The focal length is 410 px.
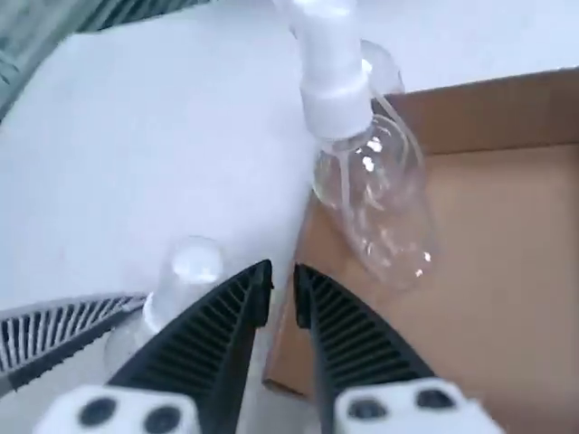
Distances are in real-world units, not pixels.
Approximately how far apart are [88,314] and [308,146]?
19.2 centimetres

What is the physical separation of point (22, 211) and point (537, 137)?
0.449 meters

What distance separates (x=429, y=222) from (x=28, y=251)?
34.5 cm

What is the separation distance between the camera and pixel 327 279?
0.127 meters

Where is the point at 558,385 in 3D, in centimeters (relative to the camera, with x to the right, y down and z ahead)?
(11.8, 7.6, 18.4)

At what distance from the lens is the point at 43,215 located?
1.272ft

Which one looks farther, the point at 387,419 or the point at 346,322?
the point at 346,322

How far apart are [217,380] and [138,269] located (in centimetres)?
23.8

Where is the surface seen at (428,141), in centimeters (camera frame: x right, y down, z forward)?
(8.4, -4.9, 26.2)

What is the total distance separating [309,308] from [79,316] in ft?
0.323

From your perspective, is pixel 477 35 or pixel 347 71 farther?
pixel 477 35

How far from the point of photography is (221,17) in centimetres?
45.1

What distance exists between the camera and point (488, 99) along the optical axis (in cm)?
22.6

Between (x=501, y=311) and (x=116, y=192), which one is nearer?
(x=501, y=311)

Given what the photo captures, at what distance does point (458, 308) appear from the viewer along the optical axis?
8.48 inches

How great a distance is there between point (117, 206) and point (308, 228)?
0.682ft

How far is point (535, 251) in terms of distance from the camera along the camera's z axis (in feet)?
0.709

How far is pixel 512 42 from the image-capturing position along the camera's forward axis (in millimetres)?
286

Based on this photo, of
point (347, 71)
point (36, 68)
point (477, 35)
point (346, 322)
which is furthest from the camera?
point (36, 68)

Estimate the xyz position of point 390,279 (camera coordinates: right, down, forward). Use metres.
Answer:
(0.054, 0.036, 0.236)

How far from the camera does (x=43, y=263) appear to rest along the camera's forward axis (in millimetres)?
351

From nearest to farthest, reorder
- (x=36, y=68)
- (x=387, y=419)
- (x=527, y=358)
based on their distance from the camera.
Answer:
(x=387, y=419), (x=527, y=358), (x=36, y=68)

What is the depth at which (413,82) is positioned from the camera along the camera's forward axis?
0.300 meters
